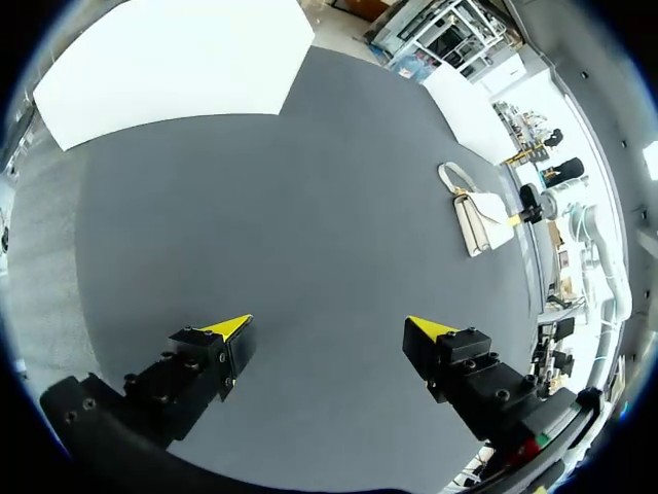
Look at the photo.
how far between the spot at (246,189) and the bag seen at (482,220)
It comes to 45.7 cm.

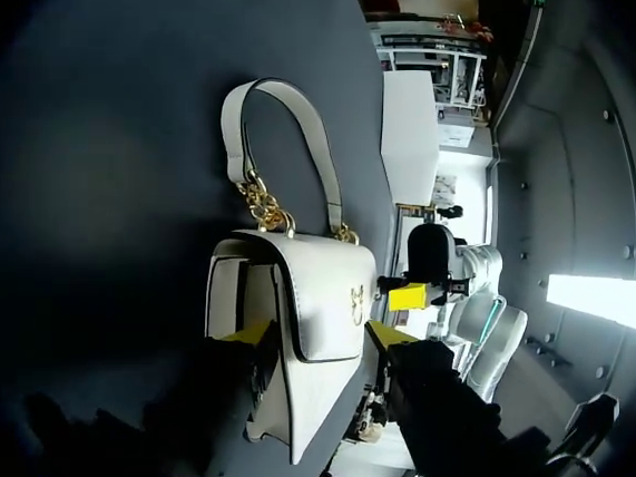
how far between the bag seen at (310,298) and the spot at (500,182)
It comes to 607.4 cm.

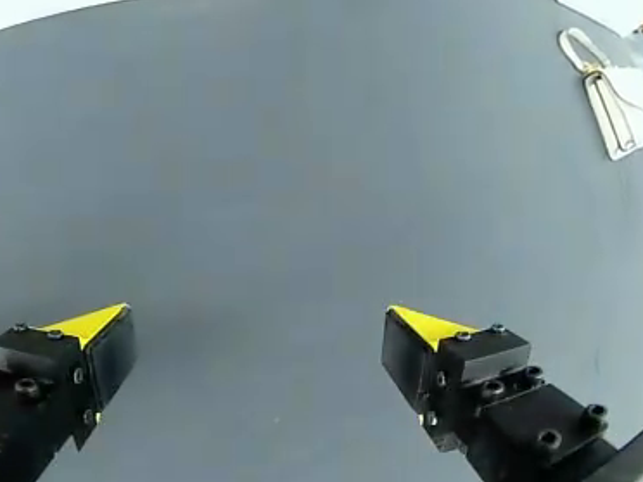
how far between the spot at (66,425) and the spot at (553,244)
It comes to 44.2 cm.

